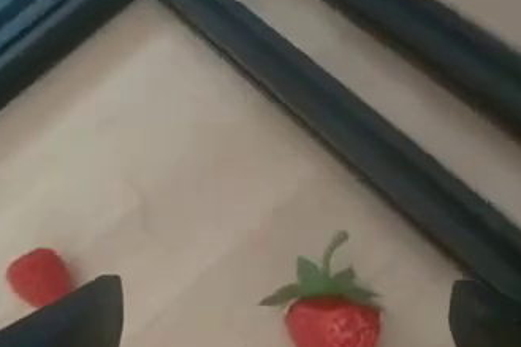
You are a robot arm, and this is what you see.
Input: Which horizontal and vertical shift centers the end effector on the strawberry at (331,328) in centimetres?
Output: Right 2cm, down 4cm
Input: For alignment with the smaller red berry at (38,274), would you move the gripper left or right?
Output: Left
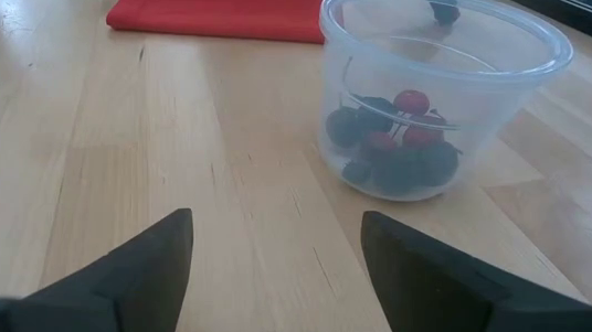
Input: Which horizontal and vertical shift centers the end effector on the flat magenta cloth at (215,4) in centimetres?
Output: Left 5cm, up 9cm
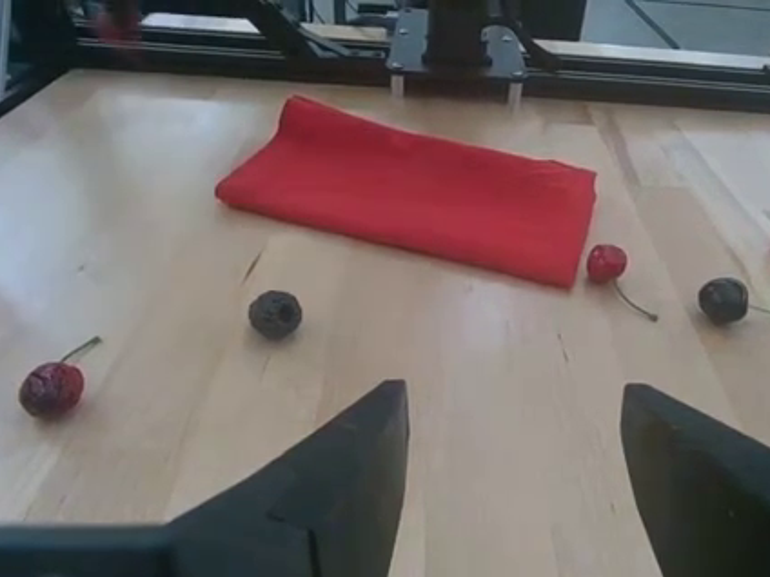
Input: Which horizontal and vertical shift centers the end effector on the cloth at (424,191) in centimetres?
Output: Left 4cm, up 0cm
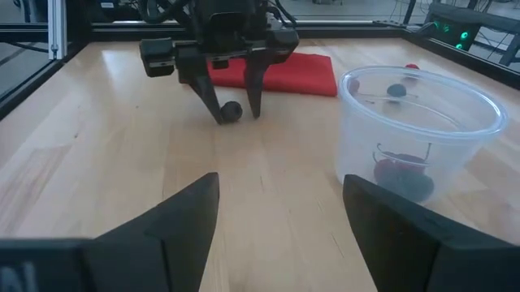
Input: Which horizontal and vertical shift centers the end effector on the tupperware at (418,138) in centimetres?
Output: Right 9cm, up 1cm
